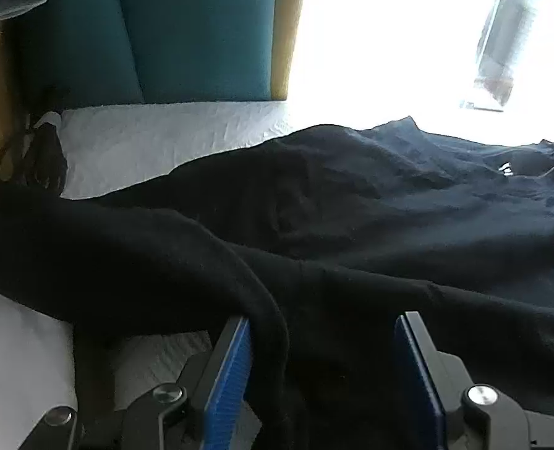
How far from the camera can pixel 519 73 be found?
1.403ft

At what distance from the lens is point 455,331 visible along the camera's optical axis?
169mm

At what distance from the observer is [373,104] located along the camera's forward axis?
370 mm

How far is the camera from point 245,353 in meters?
0.11

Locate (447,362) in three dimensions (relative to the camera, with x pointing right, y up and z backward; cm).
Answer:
(4.3, -3.5, -8.5)

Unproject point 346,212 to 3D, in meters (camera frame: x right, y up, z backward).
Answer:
(0.041, 0.008, -0.223)

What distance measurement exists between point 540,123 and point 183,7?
1.363ft

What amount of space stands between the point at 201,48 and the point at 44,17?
0.476 feet

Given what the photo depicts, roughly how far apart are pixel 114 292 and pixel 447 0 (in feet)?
1.50

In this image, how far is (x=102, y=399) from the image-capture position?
0.474ft

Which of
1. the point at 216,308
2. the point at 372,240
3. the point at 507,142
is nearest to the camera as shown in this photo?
the point at 216,308

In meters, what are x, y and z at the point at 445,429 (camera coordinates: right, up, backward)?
(0.034, -0.043, -0.065)

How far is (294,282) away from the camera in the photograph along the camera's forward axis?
0.584 feet

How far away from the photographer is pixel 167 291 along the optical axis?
135mm

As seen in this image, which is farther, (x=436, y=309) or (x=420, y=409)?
(x=436, y=309)

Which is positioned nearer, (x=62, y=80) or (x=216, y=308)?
(x=216, y=308)

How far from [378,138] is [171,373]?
0.23 meters

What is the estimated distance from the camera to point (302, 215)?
21.9 centimetres

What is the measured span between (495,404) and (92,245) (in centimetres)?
14.0

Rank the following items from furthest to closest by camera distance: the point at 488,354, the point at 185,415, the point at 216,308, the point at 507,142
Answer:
the point at 507,142 → the point at 488,354 → the point at 216,308 → the point at 185,415

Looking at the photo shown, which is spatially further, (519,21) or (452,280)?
(519,21)

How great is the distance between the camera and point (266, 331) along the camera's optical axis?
0.13 metres

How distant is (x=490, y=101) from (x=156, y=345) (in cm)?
51.9
